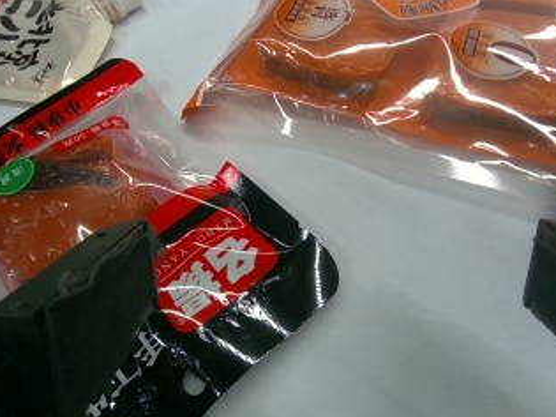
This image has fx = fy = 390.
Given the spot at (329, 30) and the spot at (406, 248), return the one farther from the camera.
spot at (329, 30)
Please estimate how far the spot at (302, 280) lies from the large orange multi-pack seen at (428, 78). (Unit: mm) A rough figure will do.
99
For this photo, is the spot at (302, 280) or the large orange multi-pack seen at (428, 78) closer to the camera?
spot at (302, 280)
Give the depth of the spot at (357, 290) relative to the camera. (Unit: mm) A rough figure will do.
137
